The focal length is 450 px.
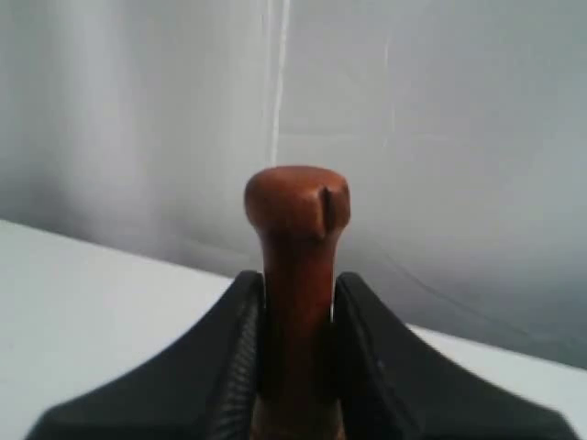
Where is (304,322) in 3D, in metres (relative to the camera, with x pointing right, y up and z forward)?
(0.003, -0.027, 0.101)

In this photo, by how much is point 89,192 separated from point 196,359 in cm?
58.9

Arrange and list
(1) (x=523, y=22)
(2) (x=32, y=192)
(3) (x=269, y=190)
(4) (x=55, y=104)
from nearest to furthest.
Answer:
(3) (x=269, y=190)
(1) (x=523, y=22)
(4) (x=55, y=104)
(2) (x=32, y=192)

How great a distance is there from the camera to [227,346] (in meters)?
0.078

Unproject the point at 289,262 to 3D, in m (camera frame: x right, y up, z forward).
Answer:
(-0.001, -0.014, 0.105)

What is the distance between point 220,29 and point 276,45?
0.060 m

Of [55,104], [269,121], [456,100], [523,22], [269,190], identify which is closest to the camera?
[269,190]

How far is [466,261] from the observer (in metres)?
0.484

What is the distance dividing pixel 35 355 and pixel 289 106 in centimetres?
32.4

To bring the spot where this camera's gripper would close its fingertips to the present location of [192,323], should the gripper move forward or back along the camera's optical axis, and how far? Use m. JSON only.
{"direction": "forward", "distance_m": 0.295}

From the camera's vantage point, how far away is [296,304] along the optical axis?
0.102 m

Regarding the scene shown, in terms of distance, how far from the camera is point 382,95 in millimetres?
448

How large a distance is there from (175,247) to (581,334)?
0.477 meters

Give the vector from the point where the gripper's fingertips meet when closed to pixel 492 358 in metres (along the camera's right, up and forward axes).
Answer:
(0.167, -0.099, 0.265)

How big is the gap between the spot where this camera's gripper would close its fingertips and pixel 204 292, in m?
0.358

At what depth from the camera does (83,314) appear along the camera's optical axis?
1.381 feet

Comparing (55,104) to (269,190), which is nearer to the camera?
(269,190)

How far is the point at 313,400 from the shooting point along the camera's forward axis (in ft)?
0.252

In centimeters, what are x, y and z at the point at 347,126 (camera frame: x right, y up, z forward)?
(5.7, 7.9, 47.1)

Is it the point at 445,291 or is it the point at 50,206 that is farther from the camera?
the point at 50,206

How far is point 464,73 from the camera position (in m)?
0.416

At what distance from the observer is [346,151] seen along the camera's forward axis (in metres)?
0.483

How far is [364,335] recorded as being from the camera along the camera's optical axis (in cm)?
8.3

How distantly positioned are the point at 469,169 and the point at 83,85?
17.30 inches

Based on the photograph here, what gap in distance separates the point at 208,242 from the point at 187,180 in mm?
87

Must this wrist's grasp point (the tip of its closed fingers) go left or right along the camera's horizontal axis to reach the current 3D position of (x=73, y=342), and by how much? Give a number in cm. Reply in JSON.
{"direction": "left", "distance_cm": 18.6}

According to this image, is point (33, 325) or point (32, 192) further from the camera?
point (32, 192)
